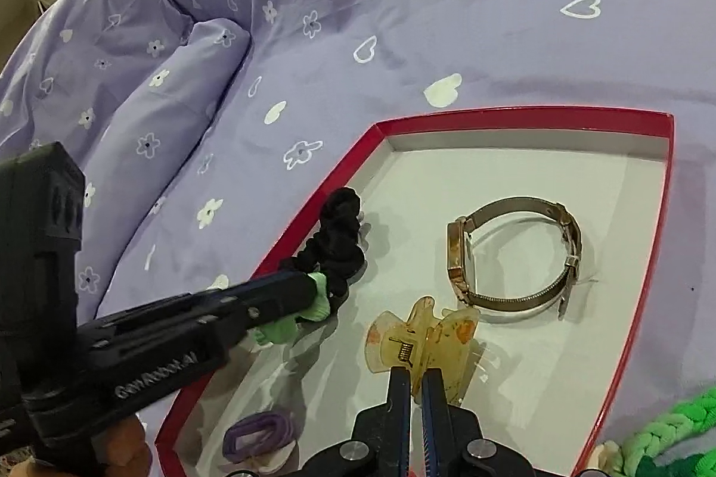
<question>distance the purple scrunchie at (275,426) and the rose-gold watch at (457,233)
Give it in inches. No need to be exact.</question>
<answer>5 inches</answer>
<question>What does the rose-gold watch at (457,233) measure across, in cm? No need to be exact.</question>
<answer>6 centimeters</answer>
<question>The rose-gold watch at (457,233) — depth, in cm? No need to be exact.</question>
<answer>16 centimeters</answer>
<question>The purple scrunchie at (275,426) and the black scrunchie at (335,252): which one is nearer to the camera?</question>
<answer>The purple scrunchie</answer>
